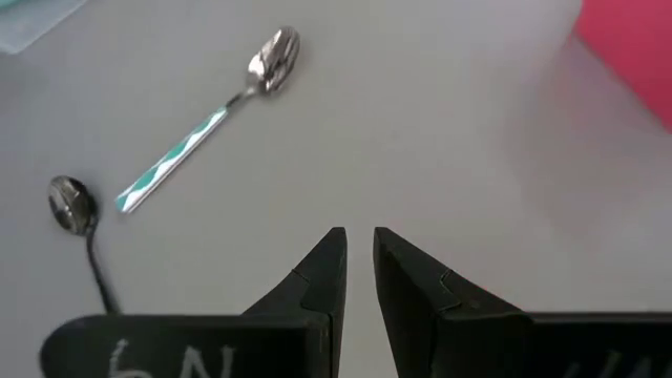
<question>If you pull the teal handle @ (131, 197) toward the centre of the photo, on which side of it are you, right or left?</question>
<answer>right</answer>
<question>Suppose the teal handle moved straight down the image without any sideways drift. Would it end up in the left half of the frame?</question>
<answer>yes</answer>
